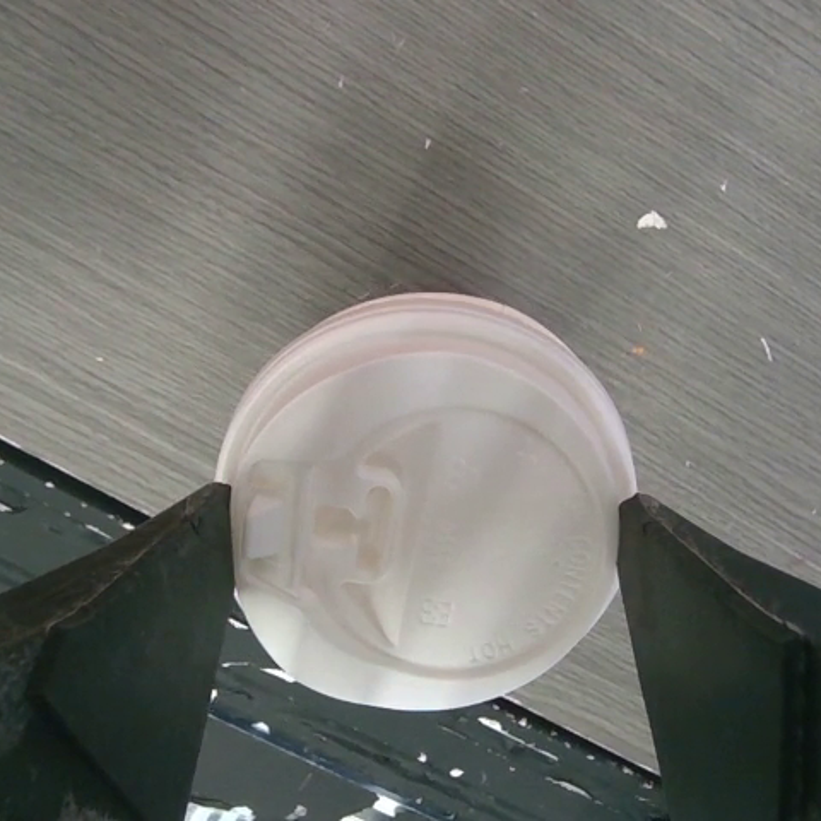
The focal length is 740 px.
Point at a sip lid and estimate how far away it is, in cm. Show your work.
Location: (423, 466)
Edges: (391, 297), (469, 704)
Apparent span = sqrt((469 - 391)**2 + (704 - 297)**2) = 414 px
Actual span ~ 8.5 cm
Depth = focal length * actual span / apparent span = 740 * 8.5 / 414 = 15.2 cm
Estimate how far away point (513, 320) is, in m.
0.147
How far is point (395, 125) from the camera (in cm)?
25.0
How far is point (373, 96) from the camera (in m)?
0.248
